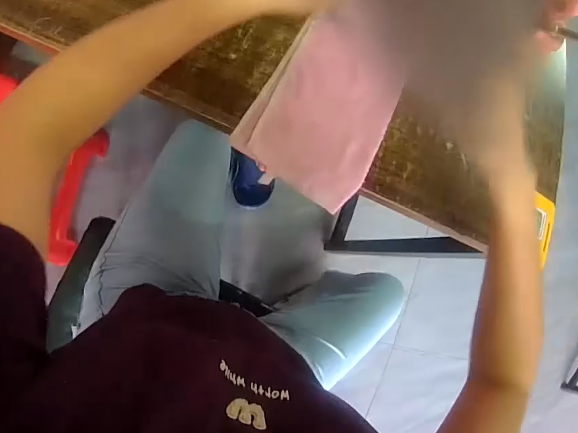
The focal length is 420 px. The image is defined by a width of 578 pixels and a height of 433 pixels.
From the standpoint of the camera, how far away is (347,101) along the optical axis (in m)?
0.419

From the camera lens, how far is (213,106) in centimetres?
38.0

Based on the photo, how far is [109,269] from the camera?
0.553 metres

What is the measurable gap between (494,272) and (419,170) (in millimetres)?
156

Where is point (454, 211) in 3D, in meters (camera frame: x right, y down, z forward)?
(0.187, -0.002, 0.445)

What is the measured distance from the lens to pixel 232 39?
388 millimetres

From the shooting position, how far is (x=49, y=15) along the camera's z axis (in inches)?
13.20

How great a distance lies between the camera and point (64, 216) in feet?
3.220

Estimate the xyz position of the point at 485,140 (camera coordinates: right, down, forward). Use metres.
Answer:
(0.156, -0.055, 0.299)

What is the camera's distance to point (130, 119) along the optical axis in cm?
106.6

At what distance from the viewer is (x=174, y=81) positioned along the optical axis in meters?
0.372

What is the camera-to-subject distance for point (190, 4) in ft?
0.872

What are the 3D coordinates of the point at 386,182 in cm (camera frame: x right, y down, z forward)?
(10.2, -3.4, 42.8)
